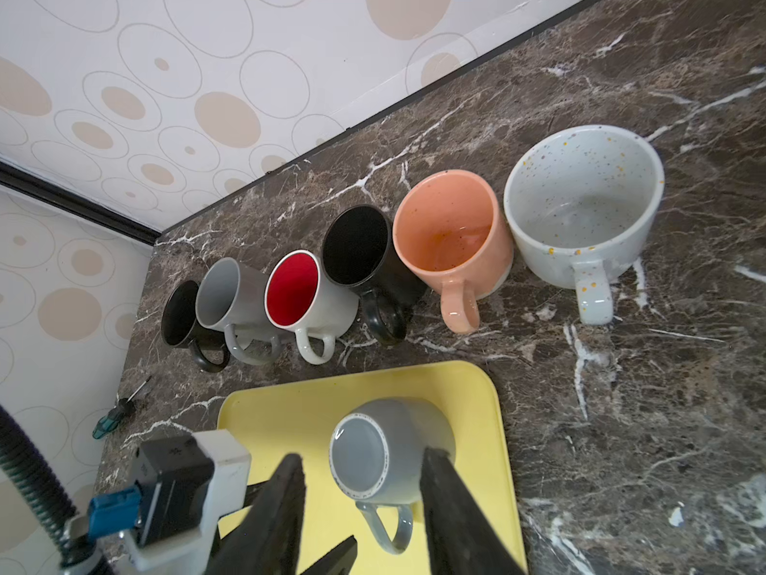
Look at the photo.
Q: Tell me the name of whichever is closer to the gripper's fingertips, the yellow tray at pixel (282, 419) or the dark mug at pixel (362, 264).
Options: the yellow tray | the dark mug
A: the dark mug
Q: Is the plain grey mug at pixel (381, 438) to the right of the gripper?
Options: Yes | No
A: Yes
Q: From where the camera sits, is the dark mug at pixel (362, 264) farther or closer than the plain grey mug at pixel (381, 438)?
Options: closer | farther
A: farther
